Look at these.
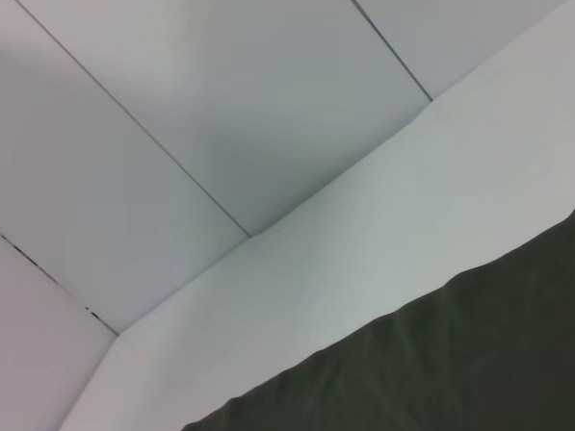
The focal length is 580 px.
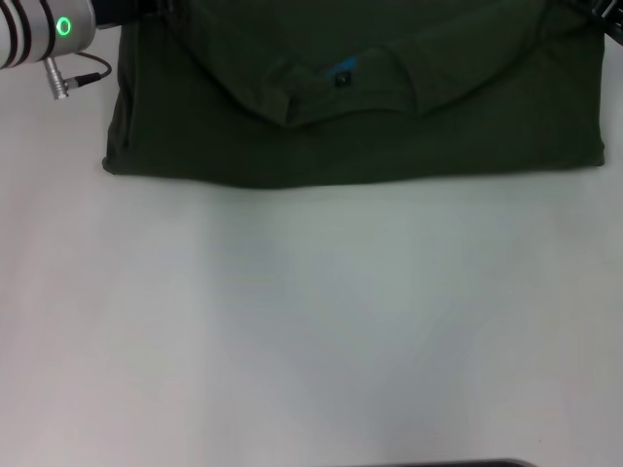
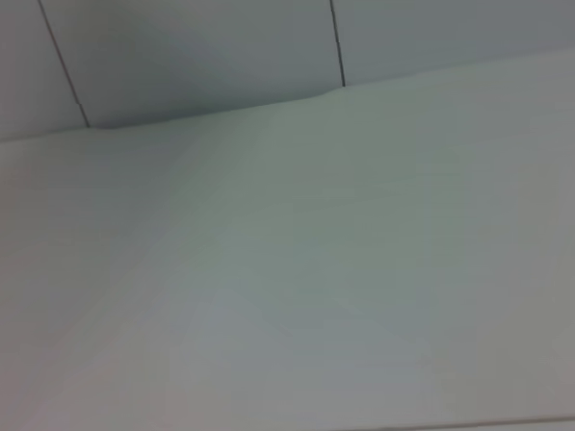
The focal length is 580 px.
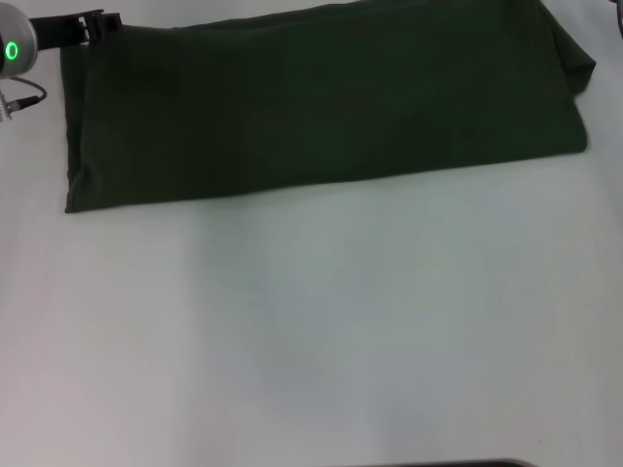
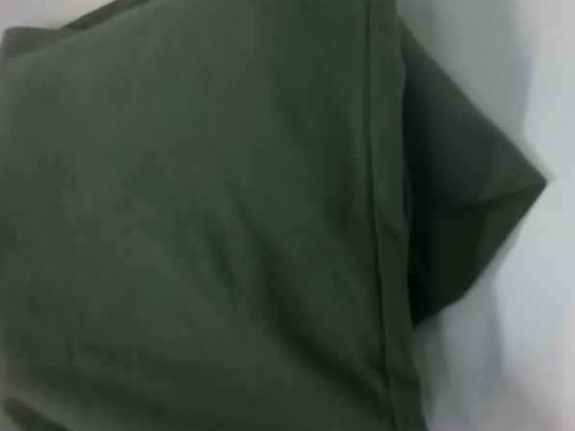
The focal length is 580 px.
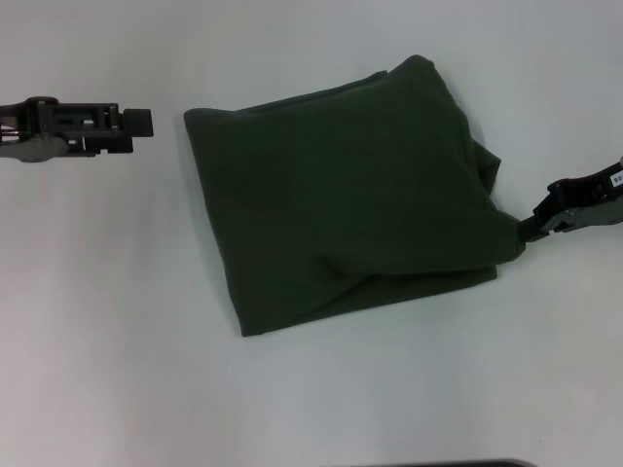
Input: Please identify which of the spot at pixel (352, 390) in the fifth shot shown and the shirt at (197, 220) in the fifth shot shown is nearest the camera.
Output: spot at pixel (352, 390) in the fifth shot shown
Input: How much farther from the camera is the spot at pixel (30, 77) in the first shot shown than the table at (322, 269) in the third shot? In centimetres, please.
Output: 49.2
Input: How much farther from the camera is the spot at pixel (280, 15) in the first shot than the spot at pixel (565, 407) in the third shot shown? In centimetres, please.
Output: 53.3
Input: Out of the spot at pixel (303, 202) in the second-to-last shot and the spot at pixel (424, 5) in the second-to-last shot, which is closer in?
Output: spot at pixel (303, 202) in the second-to-last shot
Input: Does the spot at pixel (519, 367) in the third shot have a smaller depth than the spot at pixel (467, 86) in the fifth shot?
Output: No.
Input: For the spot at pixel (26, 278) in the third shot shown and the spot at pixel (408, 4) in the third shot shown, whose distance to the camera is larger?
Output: spot at pixel (408, 4) in the third shot shown
